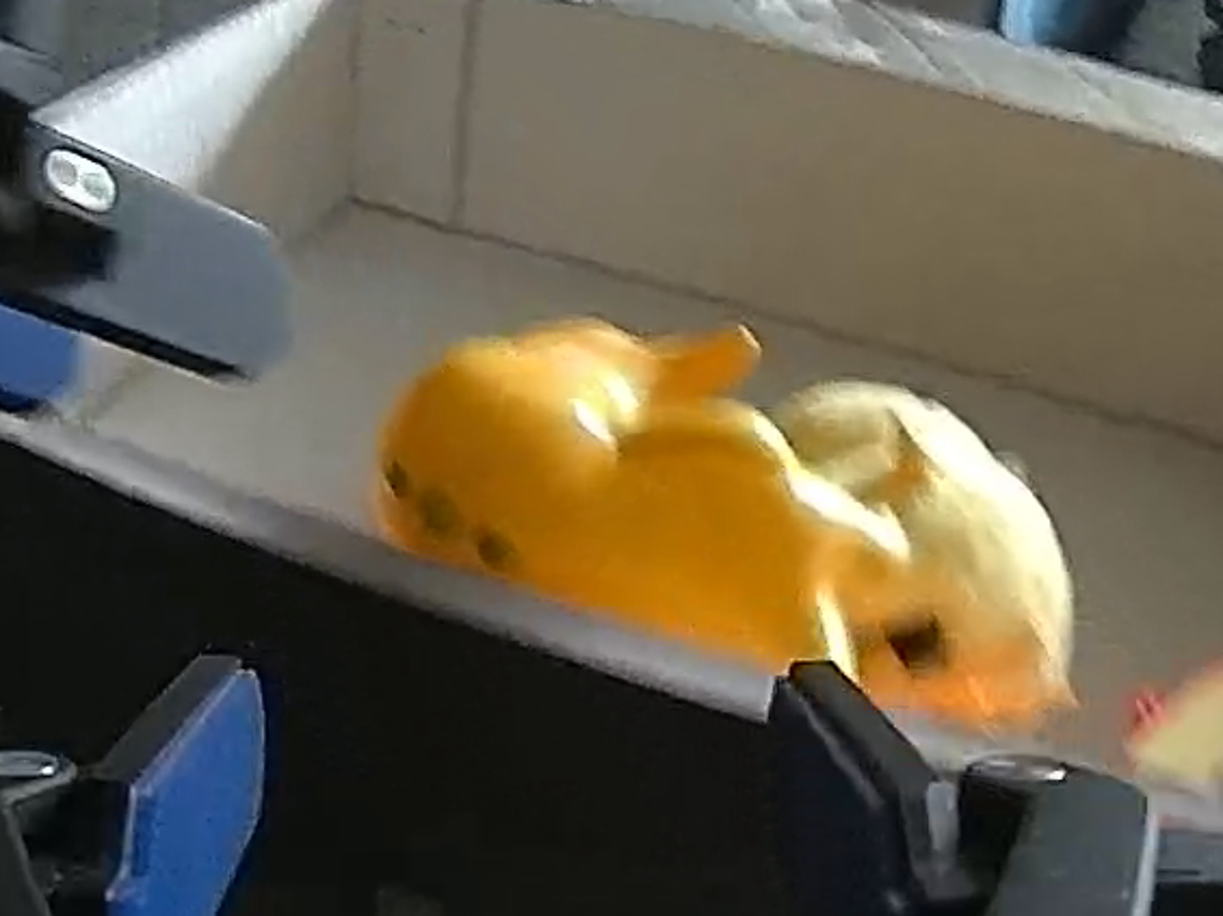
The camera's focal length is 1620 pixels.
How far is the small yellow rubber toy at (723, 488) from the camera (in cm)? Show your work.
Real span ≈ 7.0 cm
Opposite edges: (412, 386), (905, 548)
Apparent span = sqrt((905 - 412)^2 + (548 - 386)^2) = 519 px
Distance from the camera = focal length * real span / apparent span = 1620 * 7.0 / 519 = 21.8 cm
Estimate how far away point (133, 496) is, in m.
0.21
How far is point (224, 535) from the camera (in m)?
0.21
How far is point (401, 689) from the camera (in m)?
0.21
